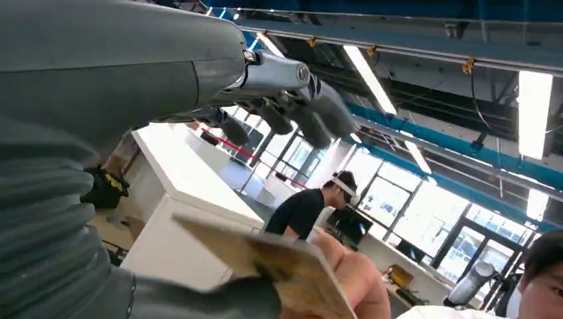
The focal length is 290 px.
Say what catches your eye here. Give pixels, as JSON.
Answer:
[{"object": "card", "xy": [279, 266]}]

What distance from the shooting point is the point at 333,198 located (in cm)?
205.3

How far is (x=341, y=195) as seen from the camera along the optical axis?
2.057m
